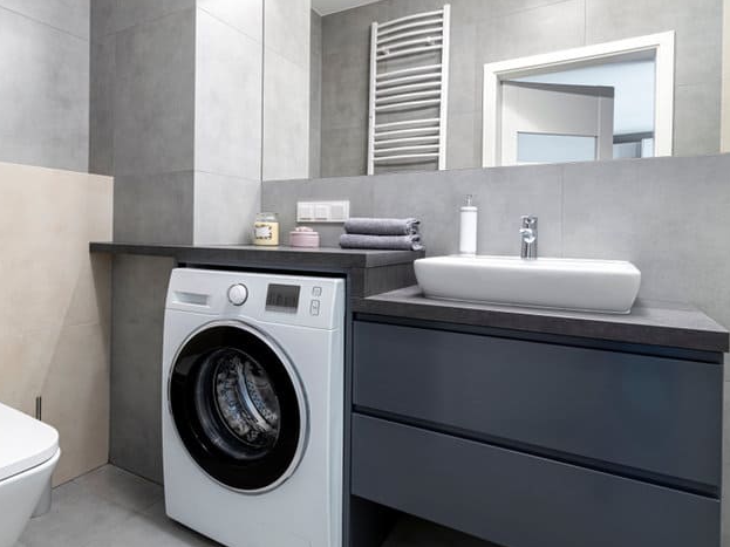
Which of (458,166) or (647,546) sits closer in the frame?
(647,546)

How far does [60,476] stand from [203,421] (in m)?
0.88

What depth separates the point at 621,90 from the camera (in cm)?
165

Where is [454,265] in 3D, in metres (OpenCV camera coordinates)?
(0.22, -0.02, 1.33)

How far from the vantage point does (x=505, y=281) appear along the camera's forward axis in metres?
1.28

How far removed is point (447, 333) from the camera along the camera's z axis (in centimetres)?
127

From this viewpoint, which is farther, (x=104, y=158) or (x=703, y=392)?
(x=104, y=158)

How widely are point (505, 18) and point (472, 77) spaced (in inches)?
8.1

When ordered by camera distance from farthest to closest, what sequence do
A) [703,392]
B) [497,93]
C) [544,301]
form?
[497,93] > [544,301] > [703,392]

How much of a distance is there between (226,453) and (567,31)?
1.72m

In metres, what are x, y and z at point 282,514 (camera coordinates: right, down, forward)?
(-0.25, 0.72, 1.44)

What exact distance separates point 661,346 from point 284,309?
0.89 metres

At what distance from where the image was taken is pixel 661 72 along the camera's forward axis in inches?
63.5

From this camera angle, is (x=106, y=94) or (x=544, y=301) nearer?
(x=544, y=301)

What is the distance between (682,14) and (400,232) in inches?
39.1

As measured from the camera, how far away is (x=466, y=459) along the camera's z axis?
4.09 feet

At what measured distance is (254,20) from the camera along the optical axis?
2181 mm

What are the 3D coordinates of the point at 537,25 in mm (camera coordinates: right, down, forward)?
(544, -797, 1754)

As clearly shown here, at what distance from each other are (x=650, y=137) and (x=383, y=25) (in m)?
1.02

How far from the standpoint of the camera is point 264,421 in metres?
1.61

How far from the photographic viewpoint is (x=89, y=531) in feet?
5.36

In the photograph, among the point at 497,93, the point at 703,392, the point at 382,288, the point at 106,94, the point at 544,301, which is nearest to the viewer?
the point at 703,392

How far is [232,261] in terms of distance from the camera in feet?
5.20
